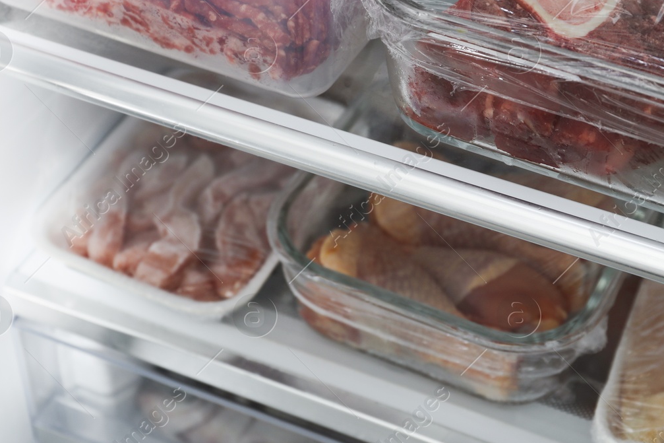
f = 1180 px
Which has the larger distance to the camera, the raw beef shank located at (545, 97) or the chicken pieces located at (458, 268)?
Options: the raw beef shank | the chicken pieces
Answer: the chicken pieces
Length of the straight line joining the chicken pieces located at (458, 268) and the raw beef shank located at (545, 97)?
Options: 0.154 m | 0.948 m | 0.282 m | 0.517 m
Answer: 0.154 m
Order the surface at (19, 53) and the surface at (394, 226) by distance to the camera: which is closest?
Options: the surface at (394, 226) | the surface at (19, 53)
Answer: the surface at (19, 53)
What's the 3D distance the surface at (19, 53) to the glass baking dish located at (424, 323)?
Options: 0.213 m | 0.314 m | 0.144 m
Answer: 0.213 m
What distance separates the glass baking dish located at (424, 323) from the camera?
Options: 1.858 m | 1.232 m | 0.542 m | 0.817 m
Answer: 0.542 m
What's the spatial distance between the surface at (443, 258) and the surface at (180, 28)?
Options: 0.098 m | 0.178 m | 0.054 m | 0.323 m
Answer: 0.178 m
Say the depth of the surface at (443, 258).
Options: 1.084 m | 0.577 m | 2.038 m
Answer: 0.577 m
